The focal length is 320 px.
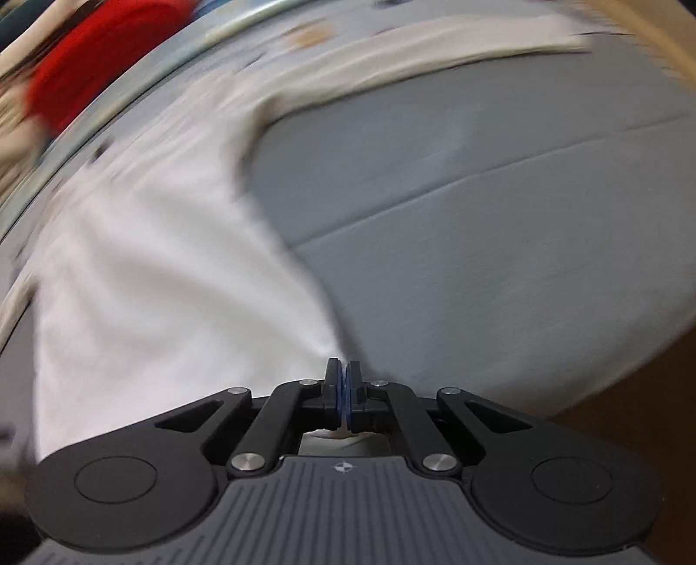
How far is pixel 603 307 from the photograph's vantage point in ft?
0.564

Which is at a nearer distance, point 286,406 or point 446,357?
point 286,406

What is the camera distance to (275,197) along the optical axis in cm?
27.1

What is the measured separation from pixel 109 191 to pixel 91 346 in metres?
0.243

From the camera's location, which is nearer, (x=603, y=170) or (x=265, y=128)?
(x=603, y=170)

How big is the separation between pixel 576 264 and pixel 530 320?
5.8 centimetres

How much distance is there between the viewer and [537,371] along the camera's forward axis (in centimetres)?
17.1

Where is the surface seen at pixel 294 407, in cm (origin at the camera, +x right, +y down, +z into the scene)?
(-1.4, 3.1, 8.3)

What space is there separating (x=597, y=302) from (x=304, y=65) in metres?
0.417

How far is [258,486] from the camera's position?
0.164 feet

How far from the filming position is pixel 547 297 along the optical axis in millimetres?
185

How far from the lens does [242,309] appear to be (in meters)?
0.231

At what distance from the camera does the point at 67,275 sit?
31.7 cm

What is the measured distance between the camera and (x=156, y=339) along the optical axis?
0.236m

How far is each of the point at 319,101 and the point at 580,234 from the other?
0.285 meters

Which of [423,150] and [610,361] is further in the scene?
[423,150]

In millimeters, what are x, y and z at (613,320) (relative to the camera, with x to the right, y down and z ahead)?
(184, 19, 167)

